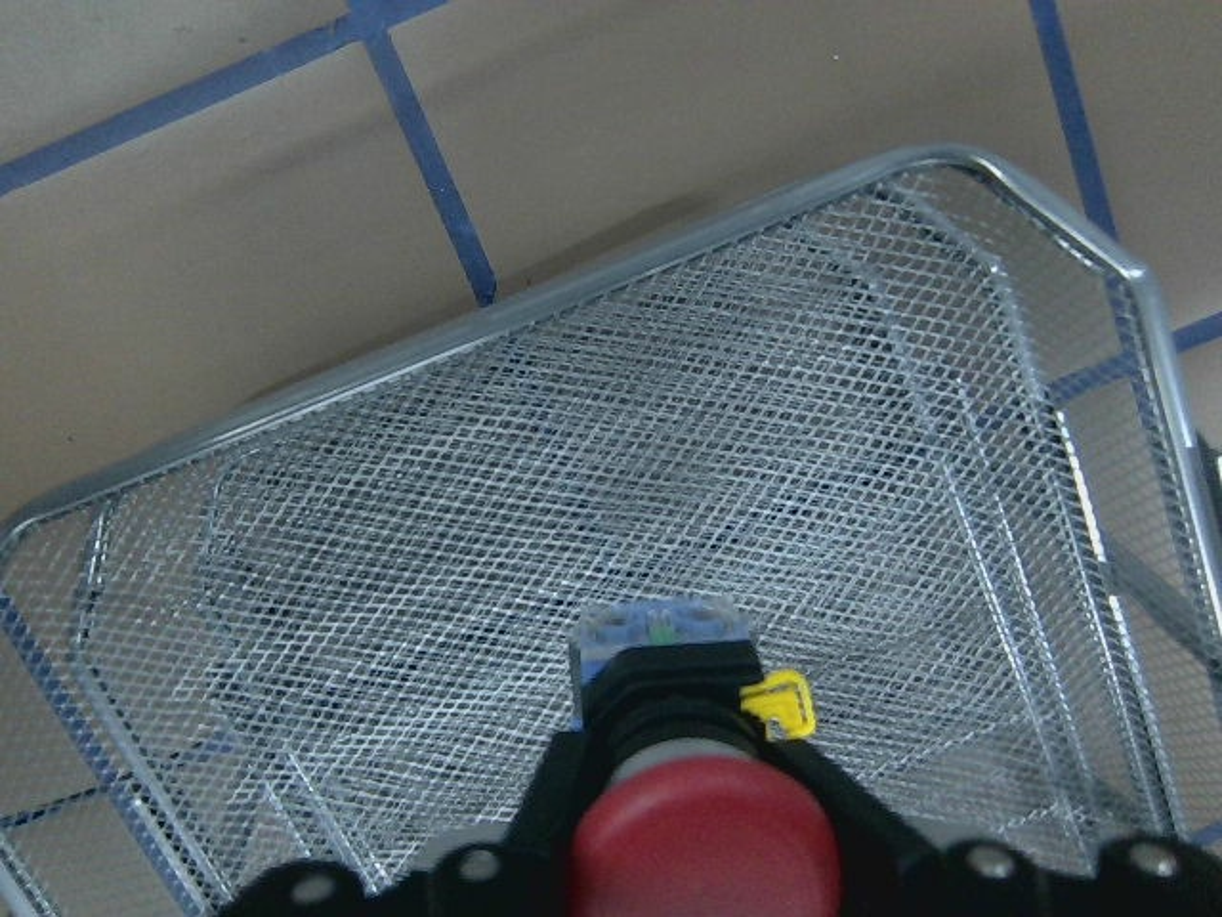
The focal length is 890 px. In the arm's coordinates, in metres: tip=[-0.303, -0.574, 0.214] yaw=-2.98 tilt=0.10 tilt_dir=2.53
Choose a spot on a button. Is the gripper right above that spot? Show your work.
Button: at (705, 841)
Where the gripper would land: (680, 778)
Error right in the image: about -0.001 m
Error up in the image: about 0.010 m, ignoring height (the point only appears below the landing spot because of the viewpoint)
Image right, in the arm's axes = (cos(yaw), sin(yaw)) = (cos(-2.98), sin(-2.98)) = (-0.987, -0.161)
Image up, in the arm's axes = (-sin(yaw), cos(yaw)) = (0.161, -0.987)
Move = error right * image right + error up * image up = -0.001 * (-0.987, -0.161) + 0.010 * (0.161, -0.987) = (0.003, -0.010) m
Goal = tip + move = (-0.303, -0.574) + (0.003, -0.010) = (-0.300, -0.584) m
Length of the move = sqrt(0.003^2 + (-0.010)^2) = 0.010 m
Lined up (within 0.02 m)? 0.010 < 0.02, so yes
